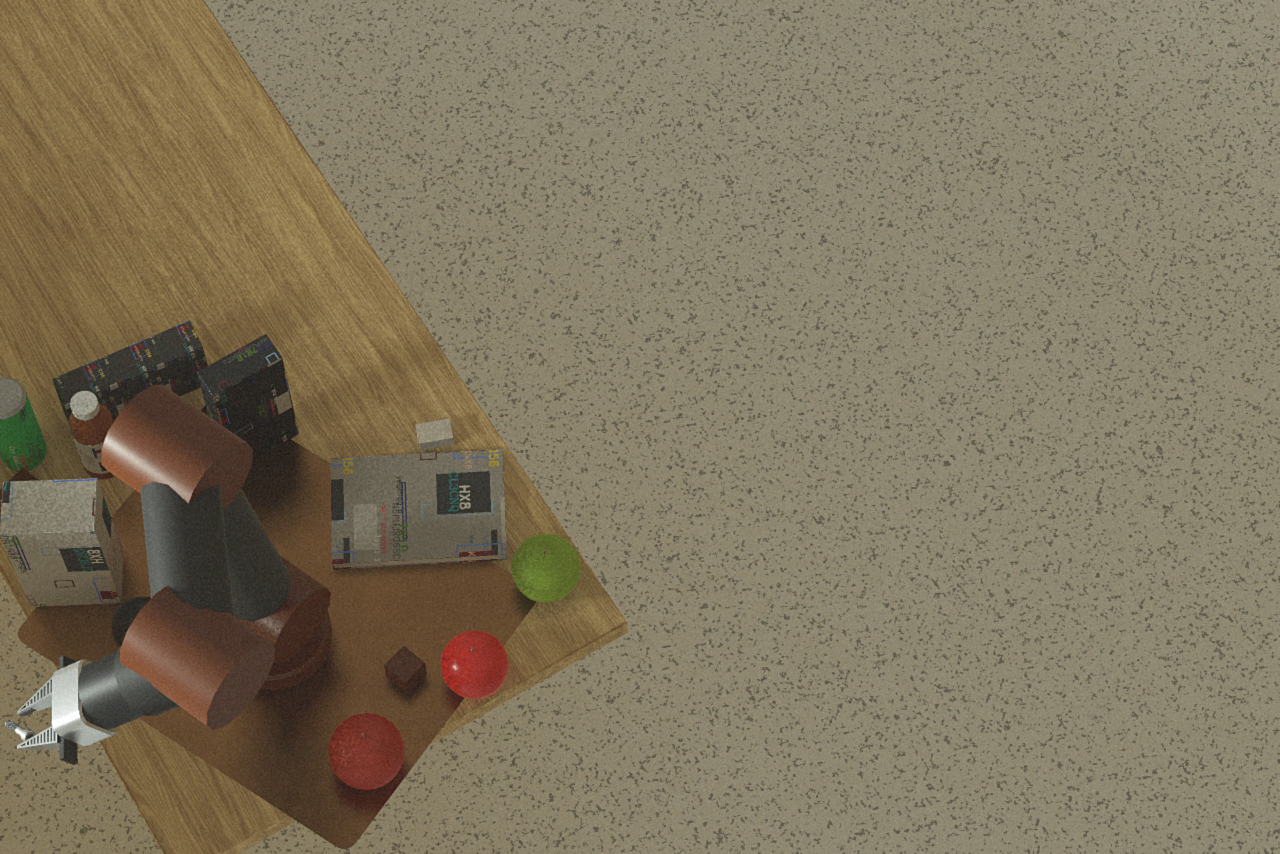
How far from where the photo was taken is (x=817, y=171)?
4345mm

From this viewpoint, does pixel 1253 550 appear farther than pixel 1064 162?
No

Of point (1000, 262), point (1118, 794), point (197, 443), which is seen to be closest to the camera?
point (197, 443)

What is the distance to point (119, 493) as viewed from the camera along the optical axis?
3.404 meters

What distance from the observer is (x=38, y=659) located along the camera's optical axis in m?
3.986

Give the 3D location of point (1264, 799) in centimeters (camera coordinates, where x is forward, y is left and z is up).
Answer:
(388.6, -80.8, -48.2)

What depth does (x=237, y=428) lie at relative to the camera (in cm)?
334.4

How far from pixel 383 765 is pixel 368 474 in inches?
14.78

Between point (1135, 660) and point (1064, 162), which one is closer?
point (1135, 660)

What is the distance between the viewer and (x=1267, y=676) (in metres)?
3.968

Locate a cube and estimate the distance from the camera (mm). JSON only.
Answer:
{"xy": [405, 669], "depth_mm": 3265}

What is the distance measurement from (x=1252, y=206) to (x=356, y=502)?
157.2cm

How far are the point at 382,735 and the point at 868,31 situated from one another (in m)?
1.685

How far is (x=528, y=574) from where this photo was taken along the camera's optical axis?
3.286 m

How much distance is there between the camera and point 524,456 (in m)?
4.127

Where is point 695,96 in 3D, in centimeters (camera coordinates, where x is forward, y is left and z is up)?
(440.7, -8.1, 48.5)

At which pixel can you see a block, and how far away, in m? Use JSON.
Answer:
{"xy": [434, 434], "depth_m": 3.418}

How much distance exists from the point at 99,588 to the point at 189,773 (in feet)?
0.761

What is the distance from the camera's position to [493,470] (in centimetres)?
339.9
